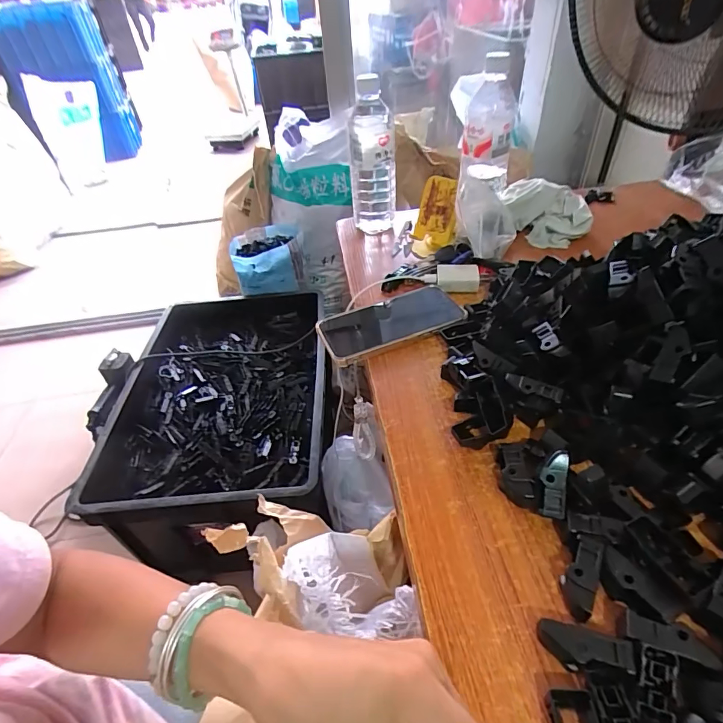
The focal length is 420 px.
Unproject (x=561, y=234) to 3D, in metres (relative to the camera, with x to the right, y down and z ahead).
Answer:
(0.287, -0.183, 0.607)

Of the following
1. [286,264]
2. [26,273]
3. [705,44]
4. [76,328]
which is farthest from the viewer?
[26,273]

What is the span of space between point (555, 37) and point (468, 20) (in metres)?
0.409

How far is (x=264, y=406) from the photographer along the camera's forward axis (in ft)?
2.880

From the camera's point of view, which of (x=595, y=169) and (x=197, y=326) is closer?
(x=197, y=326)

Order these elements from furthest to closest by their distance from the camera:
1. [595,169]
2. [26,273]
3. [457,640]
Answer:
[26,273], [595,169], [457,640]

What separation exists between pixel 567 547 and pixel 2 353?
1938mm

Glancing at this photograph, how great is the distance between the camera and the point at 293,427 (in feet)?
2.786

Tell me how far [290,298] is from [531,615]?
927 mm

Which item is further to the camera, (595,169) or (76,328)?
(76,328)

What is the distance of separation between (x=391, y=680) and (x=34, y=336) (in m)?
1.826

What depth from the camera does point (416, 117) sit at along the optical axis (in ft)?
4.170

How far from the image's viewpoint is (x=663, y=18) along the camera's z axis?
0.573 meters

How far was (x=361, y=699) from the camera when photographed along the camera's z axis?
17.3 cm

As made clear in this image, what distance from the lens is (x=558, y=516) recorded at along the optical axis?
30.2 centimetres

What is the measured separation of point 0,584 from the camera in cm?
24.1

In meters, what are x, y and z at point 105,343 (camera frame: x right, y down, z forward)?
(-0.953, -0.066, 1.577)

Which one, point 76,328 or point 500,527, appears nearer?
point 500,527

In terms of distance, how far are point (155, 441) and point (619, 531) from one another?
0.794 meters

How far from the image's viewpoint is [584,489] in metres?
0.293

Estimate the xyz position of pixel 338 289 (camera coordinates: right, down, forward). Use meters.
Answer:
(-0.068, -0.215, 1.265)

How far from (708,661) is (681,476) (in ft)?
0.375

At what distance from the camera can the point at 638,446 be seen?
13.08 inches
